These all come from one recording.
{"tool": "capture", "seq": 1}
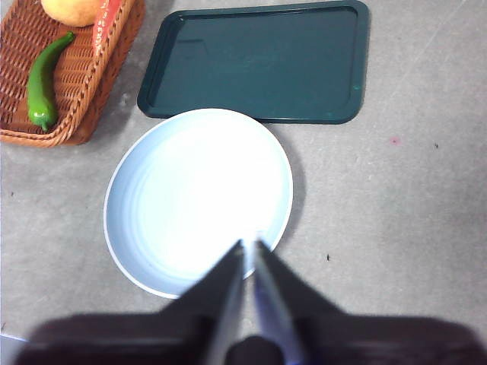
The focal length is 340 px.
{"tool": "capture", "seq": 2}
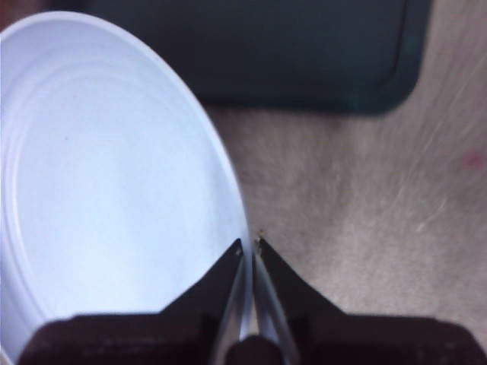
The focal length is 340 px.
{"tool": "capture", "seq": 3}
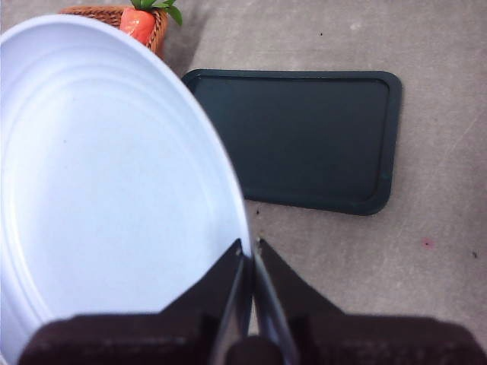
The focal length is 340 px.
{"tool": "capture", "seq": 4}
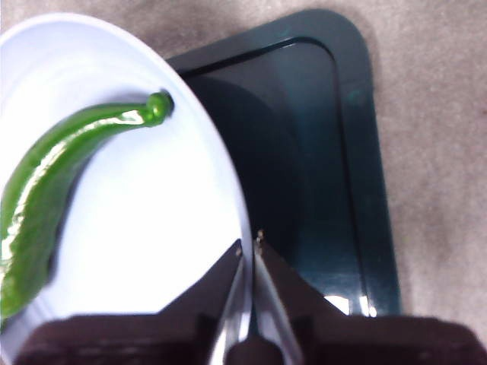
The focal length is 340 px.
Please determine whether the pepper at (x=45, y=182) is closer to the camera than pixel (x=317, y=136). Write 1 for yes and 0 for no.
0
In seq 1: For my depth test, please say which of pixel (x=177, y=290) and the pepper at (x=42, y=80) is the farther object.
In terms of distance to the camera, between pixel (x=177, y=290) and the pepper at (x=42, y=80) the larger belongs to the pepper at (x=42, y=80).
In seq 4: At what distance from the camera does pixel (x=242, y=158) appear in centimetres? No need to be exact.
Pixel (x=242, y=158) lies at roughly 16 centimetres from the camera.
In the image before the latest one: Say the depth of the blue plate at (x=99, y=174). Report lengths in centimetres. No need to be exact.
The blue plate at (x=99, y=174) lies at roughly 17 centimetres from the camera.
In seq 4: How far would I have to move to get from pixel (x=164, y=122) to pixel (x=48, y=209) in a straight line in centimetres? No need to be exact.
The 3D distance between pixel (x=164, y=122) and pixel (x=48, y=209) comes to 8 centimetres.
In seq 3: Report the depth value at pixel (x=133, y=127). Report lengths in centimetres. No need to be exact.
The picture puts pixel (x=133, y=127) at a depth of 16 centimetres.
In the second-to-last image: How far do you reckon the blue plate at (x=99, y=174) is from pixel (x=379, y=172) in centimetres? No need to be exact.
The blue plate at (x=99, y=174) and pixel (x=379, y=172) sit about 26 centimetres from each other.
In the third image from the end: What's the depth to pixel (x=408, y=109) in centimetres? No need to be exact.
In camera coordinates, pixel (x=408, y=109) has a depth of 19 centimetres.
